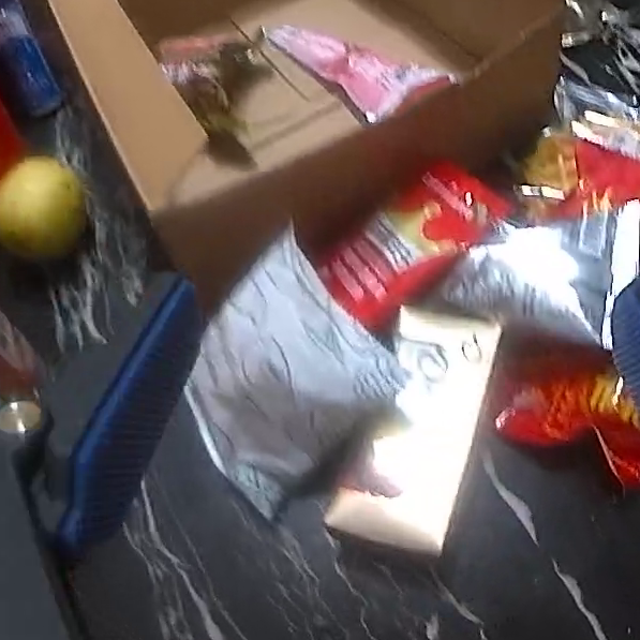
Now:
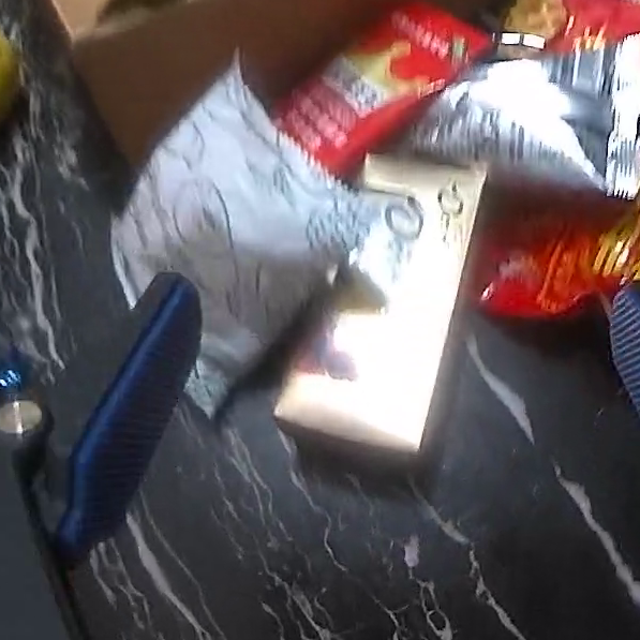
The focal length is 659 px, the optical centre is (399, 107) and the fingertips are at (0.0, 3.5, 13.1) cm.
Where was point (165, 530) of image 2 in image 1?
[226, 605]
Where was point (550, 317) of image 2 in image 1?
[554, 443]
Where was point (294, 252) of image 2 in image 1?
[343, 399]
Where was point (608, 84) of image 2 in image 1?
[609, 247]
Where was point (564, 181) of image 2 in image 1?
[568, 334]
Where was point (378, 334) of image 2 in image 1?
[407, 447]
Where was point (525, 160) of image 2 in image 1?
[536, 315]
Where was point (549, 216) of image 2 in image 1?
[555, 359]
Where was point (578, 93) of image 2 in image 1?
[583, 256]
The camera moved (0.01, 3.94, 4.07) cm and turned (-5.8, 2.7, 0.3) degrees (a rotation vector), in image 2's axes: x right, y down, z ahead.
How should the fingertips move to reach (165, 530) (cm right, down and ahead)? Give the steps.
Match in image 1: (226, 605)
Lens distortion: noticeable, but triangulation still works here
Corrected for the turn = (226, 605) rotated by (5.8, -2.7, -0.3) degrees = (208, 514)
Parallax in x = 208 - 165 = 43 px
Pixels from centre = 208 - 399 = -191 px
Depth = (focal length · move right - pixels from centre · move ahead) / parallax = (659 · 0.01 - (-191) · 4.07) / 43 = (6.59 - (-777.37)) / 43 = 783.96 / 43 = 18.2 cm
Right of the camera ≈ -8.0 cm
Down from the camera ≈ 14.5 cm
From the fingertips = (right, down, depth) - fingertips = (-8.0, 14.5, 18.2) - (0.0, 3.5, 13.1) = (-8.0, 11.0, 5.1) cm
Would closing now pinch that exact spot? no
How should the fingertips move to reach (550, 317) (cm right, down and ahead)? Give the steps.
Match in image 1: (554, 443)
Lens distortion: too large to triangulate
Depth ≈ 22.1 cm
Right of the camera ≈ 5.3 cm
Down from the camera ≈ 7.4 cm
From the fingertips = (right, down, depth) - fingertips = (5.3, 7.4, 22.1) - (0.0, 3.5, 13.1) = (5.3, 3.9, 9.0) cm
Would closing now pinch that exact spot? no
